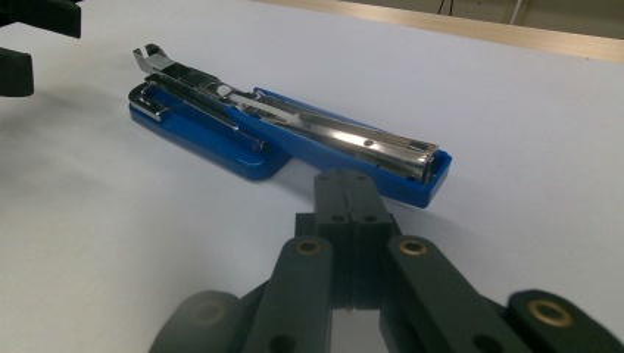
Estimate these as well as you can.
Question: What distance is the stapler at (281,133) from the camera at? Answer in a sentence.
Answer: Along the camera's viewing axis, the stapler at (281,133) is 6.1 in out.

Question: What's farther from the viewpoint: the spot at (398,112) or the spot at (246,243)? Answer in a sentence.
Answer: Looking at the spot at (398,112) and the spot at (246,243), the one further back is the spot at (398,112).

Question: Distance of the spot at (56,161) relative to the stapler at (281,133)? Answer in a sentence.
Answer: Going straight from the stapler at (281,133) to the spot at (56,161) covers 6.1 in.

Question: I need to know: is the spot at (274,22) over 8 in from the camera? Answer yes or no.
Answer: yes

Question: The spot at (474,52) or the spot at (211,264), farther from camera? Answer in a sentence.
Answer: Of the pair the spot at (474,52) and the spot at (211,264), the one farther out is the spot at (474,52).

Question: Can you tell how far the spot at (589,87) is from the camera? Answer in a sentence.
Answer: Looking through the camera, the spot at (589,87) is about 8.3 in away.

Question: distance from camera to the spot at (56,161)? Answer in a sentence.
Answer: The spot at (56,161) appears at a camera distance of 7.9 in.

Question: Using depth, how far is the spot at (274,22) from the spot at (474,52)? Answer in a sentence.
Answer: The estimated distance from the spot at (474,52) to the spot at (274,22) is 7.8 in.

